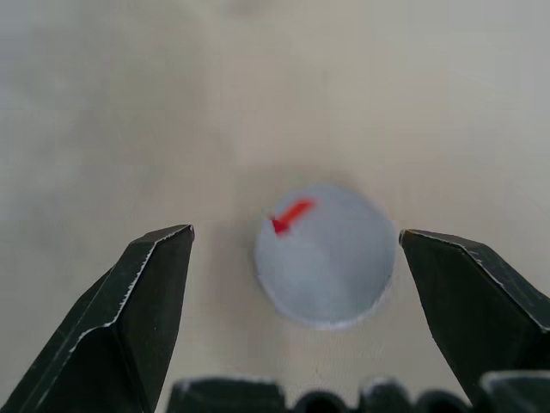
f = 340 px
Under 5cm from the camera, the grey lid at (x=326, y=268)? Format: JSON -> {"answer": false}
Check which of pixel (x=430, y=326) and pixel (x=54, y=347) is farther from the camera. Format: JSON -> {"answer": "pixel (x=430, y=326)"}
camera to pixel (x=289, y=224) distance pls
[cm] Format: JSON -> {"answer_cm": 12.0}
checking depth order, pixel (x=464, y=261) or pixel (x=341, y=206) nearer the camera? Format: JSON -> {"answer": "pixel (x=464, y=261)"}
what is distance between pixel (x=250, y=253) and the grey lid at (x=326, y=268)
[cm] Format: JSON -> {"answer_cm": 2.6}
Find the real distance, not the image one, between pixel (x=54, y=347) and pixel (x=341, y=206). [cm] Format: JSON -> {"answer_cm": 9.4}
